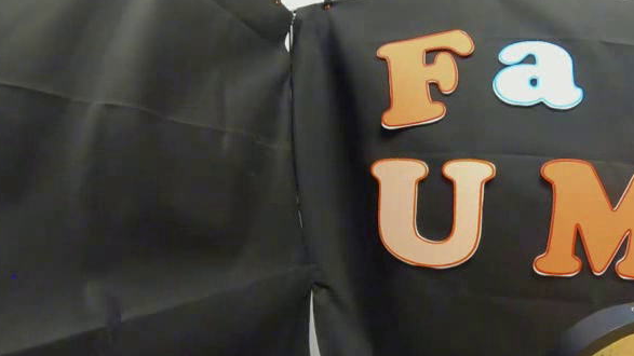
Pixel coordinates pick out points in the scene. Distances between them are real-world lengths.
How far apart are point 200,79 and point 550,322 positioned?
105.7 cm

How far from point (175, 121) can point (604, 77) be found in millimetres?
1021

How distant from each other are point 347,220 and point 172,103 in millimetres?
618

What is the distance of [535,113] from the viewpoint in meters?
0.726

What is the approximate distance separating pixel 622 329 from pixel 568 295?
51.2 cm

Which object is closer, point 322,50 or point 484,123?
point 484,123

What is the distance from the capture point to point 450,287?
0.801 metres

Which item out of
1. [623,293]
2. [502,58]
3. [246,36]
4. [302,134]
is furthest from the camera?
[302,134]

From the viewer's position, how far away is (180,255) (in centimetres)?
61.9

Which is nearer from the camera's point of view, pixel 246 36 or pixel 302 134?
pixel 246 36

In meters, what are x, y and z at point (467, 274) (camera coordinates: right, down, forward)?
(0.372, 0.274, 0.774)

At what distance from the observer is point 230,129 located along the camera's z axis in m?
0.817

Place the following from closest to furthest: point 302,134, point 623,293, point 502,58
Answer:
point 623,293
point 502,58
point 302,134

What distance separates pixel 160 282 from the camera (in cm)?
55.5

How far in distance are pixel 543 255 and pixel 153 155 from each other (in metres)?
0.873

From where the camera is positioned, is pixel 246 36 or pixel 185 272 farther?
pixel 246 36

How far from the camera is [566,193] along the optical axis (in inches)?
25.59

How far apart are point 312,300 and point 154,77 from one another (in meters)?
0.831

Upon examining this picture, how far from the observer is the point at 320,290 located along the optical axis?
101.2 centimetres

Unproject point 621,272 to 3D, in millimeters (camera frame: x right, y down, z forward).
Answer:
(705, 234, 546)

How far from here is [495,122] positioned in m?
0.777

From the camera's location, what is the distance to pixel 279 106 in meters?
1.041

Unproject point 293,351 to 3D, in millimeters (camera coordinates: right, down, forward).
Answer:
(-94, 558, 887)
